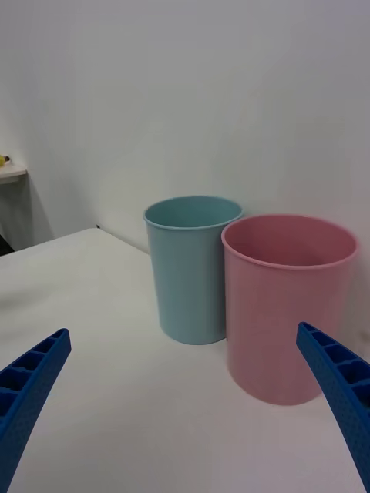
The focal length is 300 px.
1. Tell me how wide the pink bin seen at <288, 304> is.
5.8 inches
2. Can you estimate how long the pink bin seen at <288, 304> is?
10.5 inches
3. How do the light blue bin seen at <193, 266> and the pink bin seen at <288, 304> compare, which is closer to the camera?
the pink bin
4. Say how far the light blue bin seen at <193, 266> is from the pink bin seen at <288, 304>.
6.2 inches
